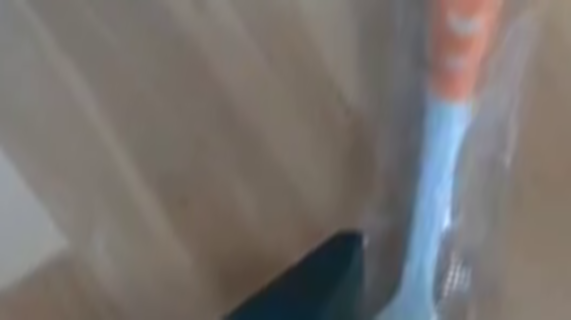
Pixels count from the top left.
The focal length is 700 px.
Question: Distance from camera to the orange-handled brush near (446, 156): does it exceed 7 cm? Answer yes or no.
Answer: yes

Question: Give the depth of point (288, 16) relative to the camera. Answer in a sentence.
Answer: The distance between the lens and point (288, 16) is 10.9 cm.

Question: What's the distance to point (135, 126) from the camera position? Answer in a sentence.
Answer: Looking through the camera, point (135, 126) is about 11.4 cm away.

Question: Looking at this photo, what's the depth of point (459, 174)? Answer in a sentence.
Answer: The range from the camera to point (459, 174) is 10.7 cm.

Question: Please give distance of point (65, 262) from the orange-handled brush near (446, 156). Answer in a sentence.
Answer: Point (65, 262) and the orange-handled brush near (446, 156) sit about 6.2 cm from each other.

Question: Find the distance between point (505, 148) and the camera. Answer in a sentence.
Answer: The distance between the lens and point (505, 148) is 10.7 cm.

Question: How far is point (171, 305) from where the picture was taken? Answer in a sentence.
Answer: Point (171, 305) sits 11.7 cm from the camera.

